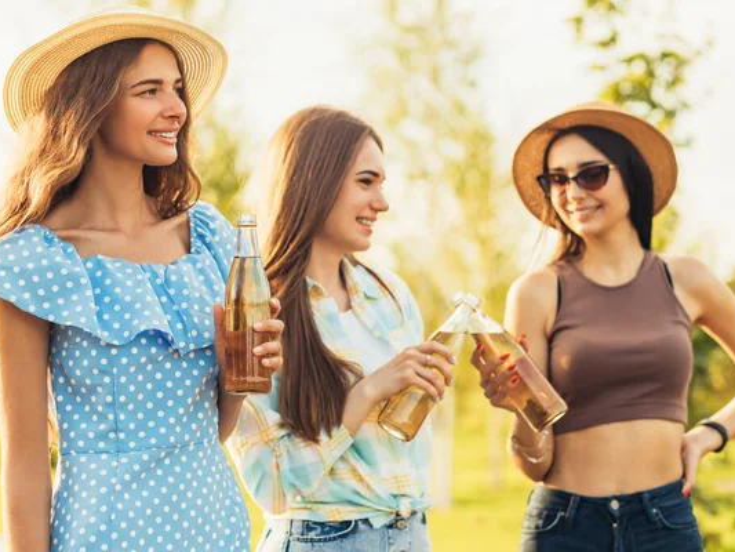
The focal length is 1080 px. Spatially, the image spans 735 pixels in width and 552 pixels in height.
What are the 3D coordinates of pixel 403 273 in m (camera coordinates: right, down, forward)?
(0.58, -0.03, 17.38)

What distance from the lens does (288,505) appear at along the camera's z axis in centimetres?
336

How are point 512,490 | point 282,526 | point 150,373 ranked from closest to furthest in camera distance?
point 150,373
point 282,526
point 512,490

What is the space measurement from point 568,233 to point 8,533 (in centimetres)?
227

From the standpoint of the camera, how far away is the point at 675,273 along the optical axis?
13.0 feet

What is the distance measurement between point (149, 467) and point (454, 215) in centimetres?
1416

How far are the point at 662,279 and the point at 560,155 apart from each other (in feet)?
1.91

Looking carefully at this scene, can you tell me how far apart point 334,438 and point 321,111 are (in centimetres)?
112

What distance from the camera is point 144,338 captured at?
2.83 m

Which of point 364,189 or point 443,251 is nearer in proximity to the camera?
point 364,189

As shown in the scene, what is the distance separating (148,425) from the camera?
282 centimetres

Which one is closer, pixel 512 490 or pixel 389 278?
pixel 389 278

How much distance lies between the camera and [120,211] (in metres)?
3.01

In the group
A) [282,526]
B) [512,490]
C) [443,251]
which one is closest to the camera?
[282,526]

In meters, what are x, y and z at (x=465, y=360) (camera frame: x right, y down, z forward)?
(1.72, 1.49, 19.04)

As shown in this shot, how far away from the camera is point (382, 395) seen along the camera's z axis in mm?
3233

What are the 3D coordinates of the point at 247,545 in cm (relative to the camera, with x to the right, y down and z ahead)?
(-33, 74, 296)

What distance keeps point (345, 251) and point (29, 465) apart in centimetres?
135

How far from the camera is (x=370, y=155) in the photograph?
3574 mm

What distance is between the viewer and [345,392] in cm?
336

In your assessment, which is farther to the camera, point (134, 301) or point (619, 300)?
point (619, 300)

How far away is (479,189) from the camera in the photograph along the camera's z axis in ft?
53.8

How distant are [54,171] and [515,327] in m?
1.70
